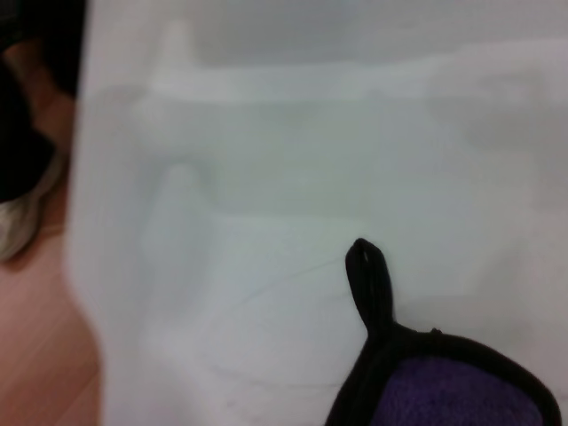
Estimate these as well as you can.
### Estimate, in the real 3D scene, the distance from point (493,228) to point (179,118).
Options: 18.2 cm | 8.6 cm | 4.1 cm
18.2 cm

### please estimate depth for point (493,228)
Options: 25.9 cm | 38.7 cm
25.9 cm

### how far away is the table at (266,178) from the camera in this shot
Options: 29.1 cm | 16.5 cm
29.1 cm

